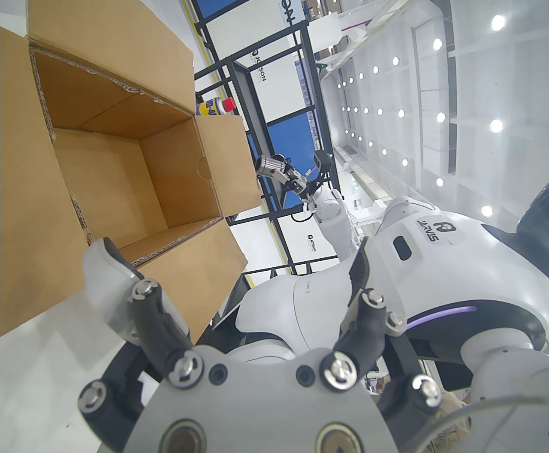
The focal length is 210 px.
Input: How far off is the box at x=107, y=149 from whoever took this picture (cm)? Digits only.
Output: 37.9
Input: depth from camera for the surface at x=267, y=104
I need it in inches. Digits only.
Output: 108.8
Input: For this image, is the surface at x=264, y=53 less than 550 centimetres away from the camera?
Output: Yes.
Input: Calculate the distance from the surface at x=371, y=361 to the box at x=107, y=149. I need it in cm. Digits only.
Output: 49.9
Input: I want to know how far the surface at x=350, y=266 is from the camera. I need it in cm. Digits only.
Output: 49.9
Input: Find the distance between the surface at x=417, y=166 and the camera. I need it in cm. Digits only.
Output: 470.1
